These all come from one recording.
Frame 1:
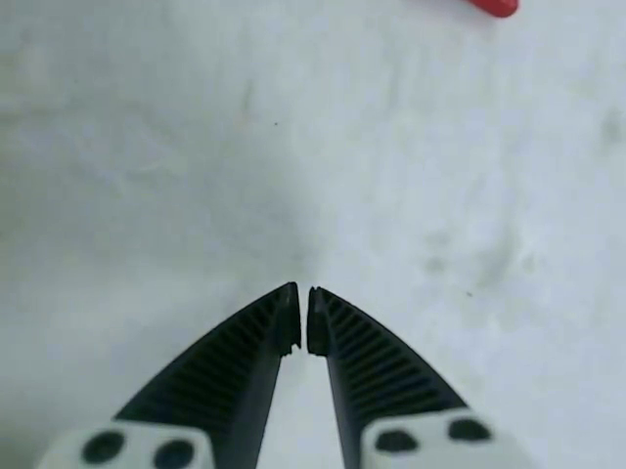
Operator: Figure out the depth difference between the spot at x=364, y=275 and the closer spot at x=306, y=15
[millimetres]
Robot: 20 millimeters
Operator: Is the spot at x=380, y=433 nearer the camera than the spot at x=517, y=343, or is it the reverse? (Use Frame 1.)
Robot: the spot at x=380, y=433
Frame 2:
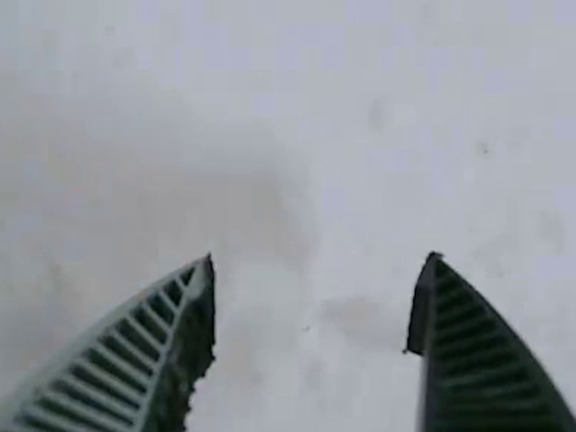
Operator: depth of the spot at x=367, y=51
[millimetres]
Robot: 167 millimeters
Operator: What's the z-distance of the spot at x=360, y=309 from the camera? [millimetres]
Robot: 159 millimeters
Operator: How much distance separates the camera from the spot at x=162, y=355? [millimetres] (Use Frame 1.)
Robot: 136 millimeters
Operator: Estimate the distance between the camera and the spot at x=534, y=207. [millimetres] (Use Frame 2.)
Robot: 168 millimeters
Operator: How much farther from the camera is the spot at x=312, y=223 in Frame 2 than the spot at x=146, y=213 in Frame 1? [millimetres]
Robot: 36 millimeters
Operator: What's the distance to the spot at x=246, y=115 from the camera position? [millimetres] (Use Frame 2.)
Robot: 161 millimeters
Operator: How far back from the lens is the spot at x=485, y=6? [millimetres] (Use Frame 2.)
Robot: 172 millimeters
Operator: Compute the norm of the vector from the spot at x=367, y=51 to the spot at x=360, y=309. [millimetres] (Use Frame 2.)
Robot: 64 millimeters
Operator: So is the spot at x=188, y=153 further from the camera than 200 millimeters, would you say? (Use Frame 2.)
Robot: no
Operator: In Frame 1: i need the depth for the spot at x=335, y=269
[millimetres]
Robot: 131 millimeters
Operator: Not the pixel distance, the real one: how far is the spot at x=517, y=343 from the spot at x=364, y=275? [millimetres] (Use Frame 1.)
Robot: 55 millimeters
